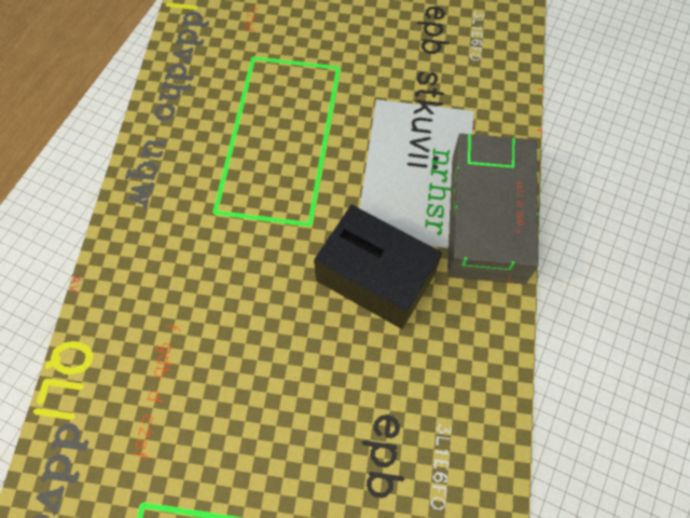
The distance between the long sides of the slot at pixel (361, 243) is 0.007 m.
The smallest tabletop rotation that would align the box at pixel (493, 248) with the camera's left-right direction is 84°.
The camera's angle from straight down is 23°.
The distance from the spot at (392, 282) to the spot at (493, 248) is 0.072 m.
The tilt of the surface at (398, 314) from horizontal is 90°.
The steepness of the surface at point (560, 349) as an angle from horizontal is 0°.
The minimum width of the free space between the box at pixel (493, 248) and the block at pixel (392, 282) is 0.008 m.
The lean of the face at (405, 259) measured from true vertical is 90°.
